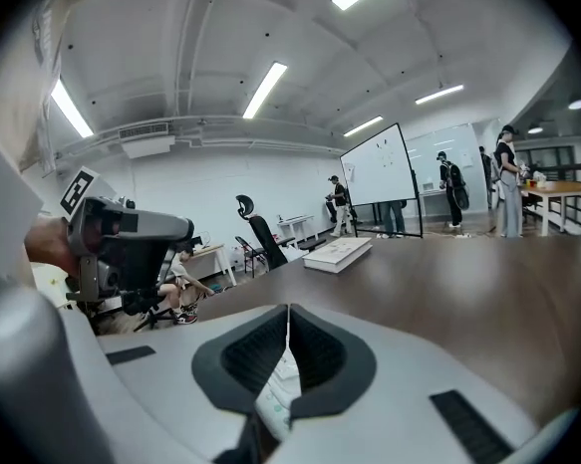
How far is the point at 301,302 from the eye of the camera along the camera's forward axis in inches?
14.15

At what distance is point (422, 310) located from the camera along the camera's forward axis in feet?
0.69

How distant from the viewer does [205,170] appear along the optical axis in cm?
297.5

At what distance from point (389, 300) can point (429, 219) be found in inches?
176.61

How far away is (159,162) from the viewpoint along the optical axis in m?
2.41

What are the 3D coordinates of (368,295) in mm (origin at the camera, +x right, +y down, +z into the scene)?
(181, 147, 313)

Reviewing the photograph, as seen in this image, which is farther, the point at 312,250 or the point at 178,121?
the point at 178,121

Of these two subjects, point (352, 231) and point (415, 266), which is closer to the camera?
point (415, 266)

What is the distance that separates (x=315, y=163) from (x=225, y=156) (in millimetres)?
2969

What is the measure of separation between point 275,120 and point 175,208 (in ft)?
9.28

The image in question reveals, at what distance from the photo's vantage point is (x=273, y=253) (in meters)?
1.18

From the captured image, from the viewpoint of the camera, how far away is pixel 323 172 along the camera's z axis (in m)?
5.08

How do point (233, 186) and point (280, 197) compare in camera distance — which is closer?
point (233, 186)

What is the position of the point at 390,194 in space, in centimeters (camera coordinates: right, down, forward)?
(128.5, -48.3, 171.5)

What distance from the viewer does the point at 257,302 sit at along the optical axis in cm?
40.3

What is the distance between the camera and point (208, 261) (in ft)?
9.69

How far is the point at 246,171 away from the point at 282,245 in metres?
2.64

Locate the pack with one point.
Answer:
[276, 389]
